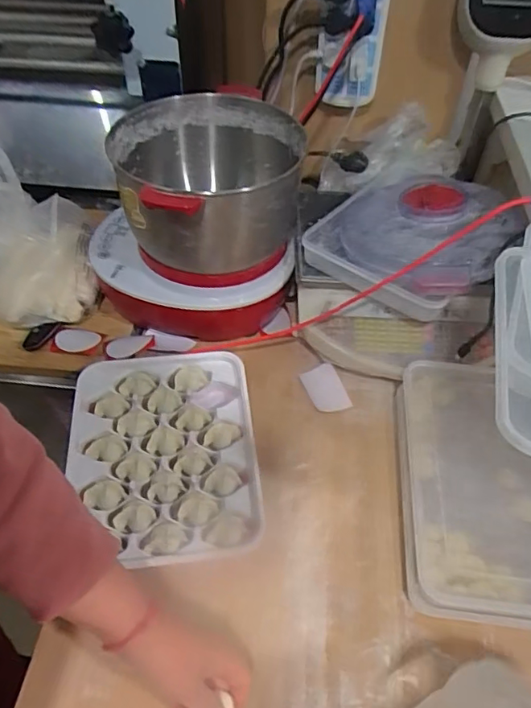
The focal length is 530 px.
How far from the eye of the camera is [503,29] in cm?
71.4

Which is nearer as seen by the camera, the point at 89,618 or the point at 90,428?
the point at 89,618

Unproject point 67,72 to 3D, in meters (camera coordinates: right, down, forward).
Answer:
(-0.320, -0.454, 0.862)

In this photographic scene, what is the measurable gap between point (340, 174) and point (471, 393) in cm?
42.5

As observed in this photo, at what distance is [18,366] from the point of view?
76.4 cm

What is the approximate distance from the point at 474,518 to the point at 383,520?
106 mm

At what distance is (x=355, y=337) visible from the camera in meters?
0.728

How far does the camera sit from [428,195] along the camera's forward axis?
28.18 inches

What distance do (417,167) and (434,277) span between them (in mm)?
314

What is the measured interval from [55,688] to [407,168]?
836mm

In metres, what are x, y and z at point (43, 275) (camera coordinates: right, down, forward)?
(-0.324, -0.114, 0.777)

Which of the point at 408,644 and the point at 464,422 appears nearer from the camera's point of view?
the point at 408,644

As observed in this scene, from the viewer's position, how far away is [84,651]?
1.746 ft

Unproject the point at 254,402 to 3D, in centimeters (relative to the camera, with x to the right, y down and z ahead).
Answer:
(-1.5, 6.6, 72.8)

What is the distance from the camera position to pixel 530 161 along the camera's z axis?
76.4 cm

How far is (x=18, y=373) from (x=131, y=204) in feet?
0.994

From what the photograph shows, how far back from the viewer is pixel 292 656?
1.747 ft

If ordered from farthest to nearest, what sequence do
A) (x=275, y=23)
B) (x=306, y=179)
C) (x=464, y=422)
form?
(x=306, y=179) > (x=275, y=23) > (x=464, y=422)

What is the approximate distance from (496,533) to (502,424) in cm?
25.1

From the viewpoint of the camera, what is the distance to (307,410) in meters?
0.723

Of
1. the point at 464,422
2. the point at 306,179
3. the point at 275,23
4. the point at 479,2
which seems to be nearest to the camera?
the point at 464,422

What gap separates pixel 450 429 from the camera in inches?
24.68

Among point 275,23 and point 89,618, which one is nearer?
point 89,618
